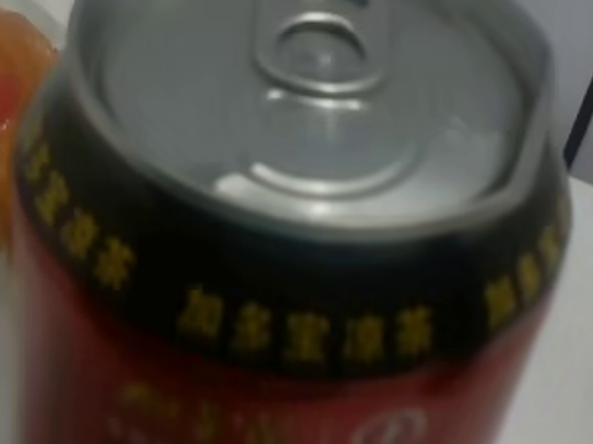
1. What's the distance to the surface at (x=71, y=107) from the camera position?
about 12.0 centimeters
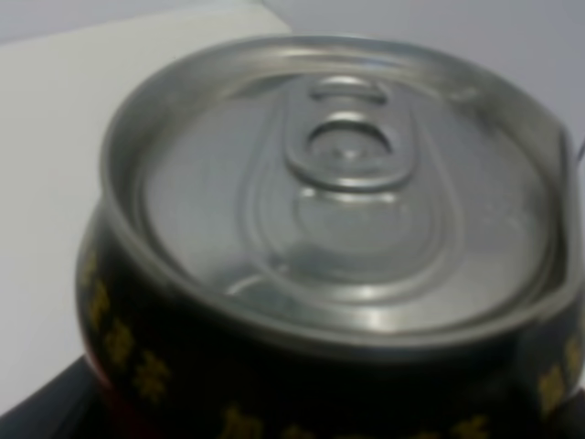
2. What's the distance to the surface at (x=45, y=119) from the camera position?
about 42.3 centimeters
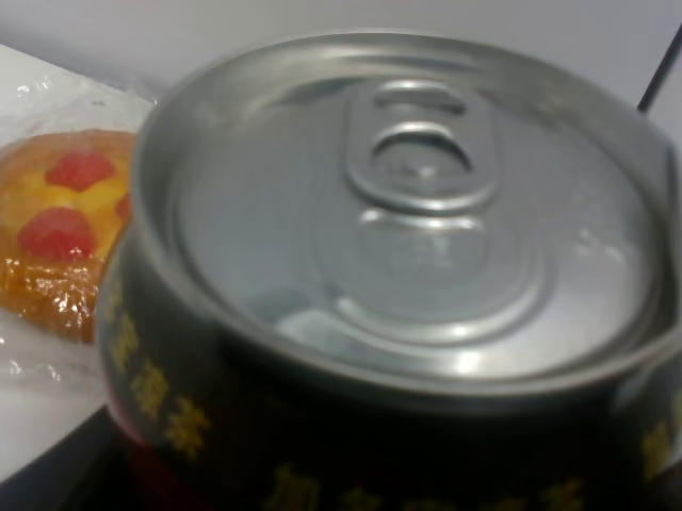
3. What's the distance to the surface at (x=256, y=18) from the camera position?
about 24.0 centimeters
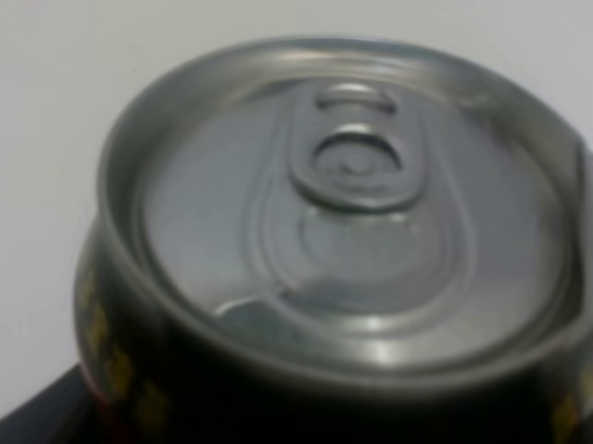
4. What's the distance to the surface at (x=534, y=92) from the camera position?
about 27.0 centimeters
